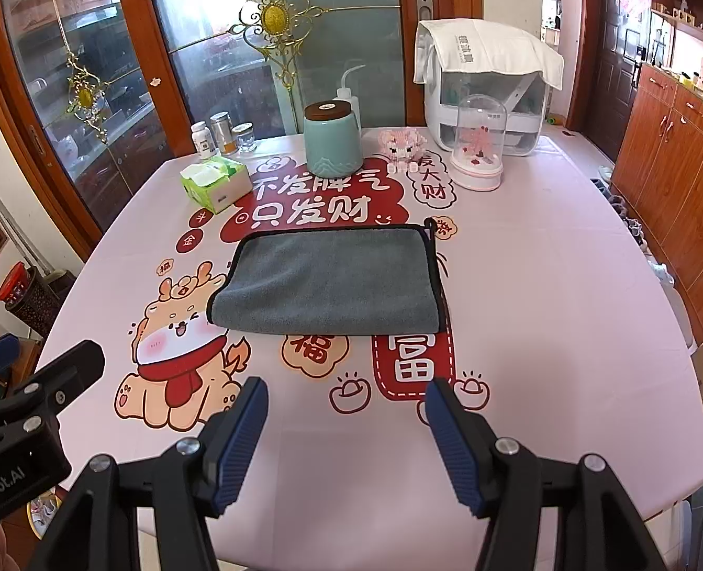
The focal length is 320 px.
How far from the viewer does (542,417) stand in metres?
0.286

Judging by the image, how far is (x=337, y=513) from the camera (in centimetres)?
25.0

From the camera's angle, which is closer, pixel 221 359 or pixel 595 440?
pixel 595 440

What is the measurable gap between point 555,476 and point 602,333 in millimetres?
400

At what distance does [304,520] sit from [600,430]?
34.3 cm

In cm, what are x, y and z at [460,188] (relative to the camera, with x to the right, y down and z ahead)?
(20.4, -18.2, 55.4)

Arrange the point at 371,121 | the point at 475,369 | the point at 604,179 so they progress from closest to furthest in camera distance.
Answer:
1. the point at 475,369
2. the point at 371,121
3. the point at 604,179

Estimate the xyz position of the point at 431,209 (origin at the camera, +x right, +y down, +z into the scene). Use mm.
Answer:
(135, -129, 520)

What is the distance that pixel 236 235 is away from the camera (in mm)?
526

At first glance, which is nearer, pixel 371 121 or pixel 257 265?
pixel 257 265

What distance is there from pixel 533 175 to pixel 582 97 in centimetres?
279.5

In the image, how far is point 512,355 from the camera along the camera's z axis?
0.339 m

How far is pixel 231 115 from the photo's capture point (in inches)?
30.02

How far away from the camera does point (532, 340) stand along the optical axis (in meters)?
0.348

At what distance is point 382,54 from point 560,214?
561mm

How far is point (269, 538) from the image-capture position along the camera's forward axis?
23.4 centimetres

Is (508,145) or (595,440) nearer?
(595,440)

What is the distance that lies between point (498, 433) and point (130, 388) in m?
0.469

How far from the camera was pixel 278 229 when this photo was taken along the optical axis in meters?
0.522

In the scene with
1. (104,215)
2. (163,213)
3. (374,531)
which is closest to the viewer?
(374,531)

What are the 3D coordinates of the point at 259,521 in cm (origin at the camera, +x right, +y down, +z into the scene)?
(-9.1, 23.5, 24.6)

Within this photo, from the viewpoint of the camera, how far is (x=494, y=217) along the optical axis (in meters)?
0.497

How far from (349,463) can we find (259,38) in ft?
2.880
